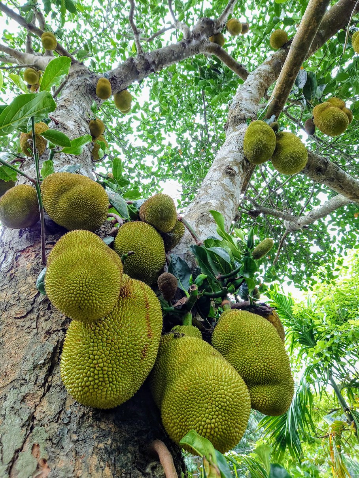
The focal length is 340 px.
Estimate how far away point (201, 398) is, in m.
0.957
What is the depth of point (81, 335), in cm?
98.4
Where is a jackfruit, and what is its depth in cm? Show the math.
Location: (113, 349)
Opposite edges: (78, 401), (152, 291)
Span in the image = sqrt((152 - 78)^2 + (401 - 291)^2) = 133 px
Actual span: about 38.1 cm
Distance from the camera = focal length * actual span / span in the image = 340 * 38.1 / 133 = 97.4 cm
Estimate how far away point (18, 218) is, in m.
1.406
